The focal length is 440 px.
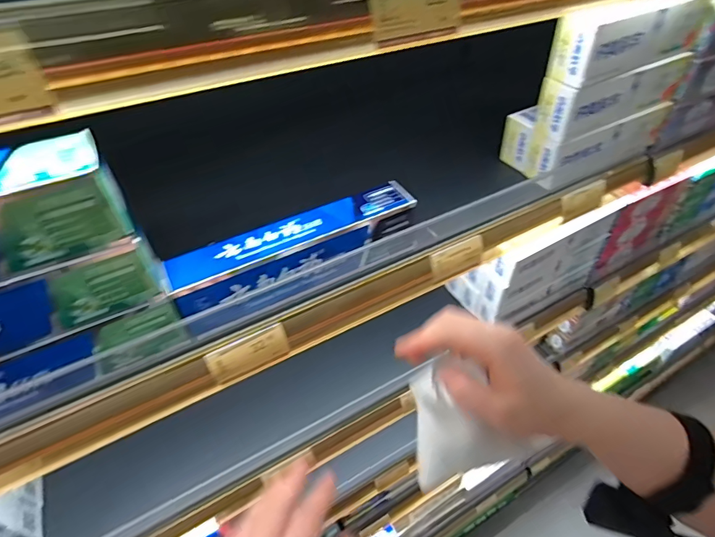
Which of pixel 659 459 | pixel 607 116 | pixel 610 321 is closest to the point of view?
pixel 659 459

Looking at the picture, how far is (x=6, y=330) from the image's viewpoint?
0.30 metres

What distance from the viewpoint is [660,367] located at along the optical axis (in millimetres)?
1453

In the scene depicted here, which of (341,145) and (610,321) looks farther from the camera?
(610,321)

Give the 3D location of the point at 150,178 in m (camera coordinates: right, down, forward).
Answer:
(-0.316, -0.139, 0.716)

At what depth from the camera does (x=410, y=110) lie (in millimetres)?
576

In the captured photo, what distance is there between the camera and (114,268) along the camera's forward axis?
11.98 inches

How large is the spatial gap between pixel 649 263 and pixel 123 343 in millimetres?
913

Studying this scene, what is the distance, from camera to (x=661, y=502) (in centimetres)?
32.1

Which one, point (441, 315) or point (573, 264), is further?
point (573, 264)

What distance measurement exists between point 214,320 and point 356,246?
0.442 feet

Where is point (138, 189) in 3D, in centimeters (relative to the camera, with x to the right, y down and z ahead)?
(-33.4, -12.2, 71.8)

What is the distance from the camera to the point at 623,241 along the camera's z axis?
0.73 meters

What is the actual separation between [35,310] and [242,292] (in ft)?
0.43

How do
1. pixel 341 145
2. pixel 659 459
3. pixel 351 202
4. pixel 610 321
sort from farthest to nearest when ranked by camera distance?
pixel 610 321, pixel 341 145, pixel 351 202, pixel 659 459

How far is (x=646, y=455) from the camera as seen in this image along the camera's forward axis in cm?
30.8

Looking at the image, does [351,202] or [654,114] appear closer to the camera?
[351,202]

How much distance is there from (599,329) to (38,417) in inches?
39.03

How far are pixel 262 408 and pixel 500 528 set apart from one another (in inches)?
43.52

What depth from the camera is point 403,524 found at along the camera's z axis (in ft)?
3.33

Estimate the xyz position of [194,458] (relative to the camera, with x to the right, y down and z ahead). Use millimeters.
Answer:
(-237, 281, 678)

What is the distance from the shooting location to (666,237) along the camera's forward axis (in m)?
0.84

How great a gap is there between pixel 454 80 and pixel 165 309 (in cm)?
39.6
